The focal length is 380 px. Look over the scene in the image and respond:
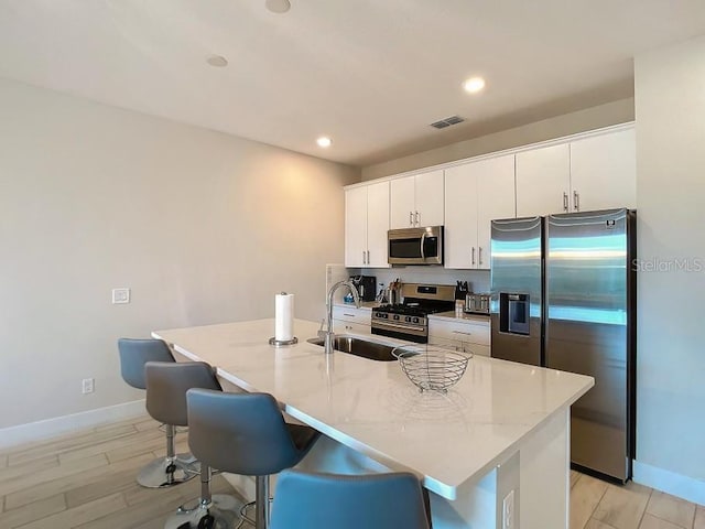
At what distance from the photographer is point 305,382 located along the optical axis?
157cm

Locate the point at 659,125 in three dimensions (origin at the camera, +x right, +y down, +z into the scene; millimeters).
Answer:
(1933, -878, 2385)

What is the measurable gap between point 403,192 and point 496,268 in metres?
1.67

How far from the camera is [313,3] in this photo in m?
1.98

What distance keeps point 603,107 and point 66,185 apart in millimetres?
4541

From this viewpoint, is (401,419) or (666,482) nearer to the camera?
(401,419)

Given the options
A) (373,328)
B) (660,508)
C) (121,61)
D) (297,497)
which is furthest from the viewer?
(373,328)

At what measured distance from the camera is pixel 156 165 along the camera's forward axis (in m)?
3.56

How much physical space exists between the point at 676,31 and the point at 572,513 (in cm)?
282

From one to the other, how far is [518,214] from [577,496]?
2110mm

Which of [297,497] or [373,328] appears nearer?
[297,497]

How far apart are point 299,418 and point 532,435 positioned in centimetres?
74

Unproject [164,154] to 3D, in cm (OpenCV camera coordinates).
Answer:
(-179, -104, 360)

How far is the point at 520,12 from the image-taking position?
6.72 ft

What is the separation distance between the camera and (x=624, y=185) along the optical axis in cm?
266

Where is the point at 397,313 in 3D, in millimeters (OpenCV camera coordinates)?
(471, 518, 3998)

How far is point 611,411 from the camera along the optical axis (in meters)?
2.44

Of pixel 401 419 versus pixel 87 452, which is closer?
pixel 401 419

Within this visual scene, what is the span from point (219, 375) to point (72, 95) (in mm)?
2854

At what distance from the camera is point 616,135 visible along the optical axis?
8.84ft

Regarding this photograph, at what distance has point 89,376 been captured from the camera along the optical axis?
127 inches

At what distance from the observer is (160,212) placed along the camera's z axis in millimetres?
3580

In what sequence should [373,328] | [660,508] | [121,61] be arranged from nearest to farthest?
[660,508] → [121,61] → [373,328]
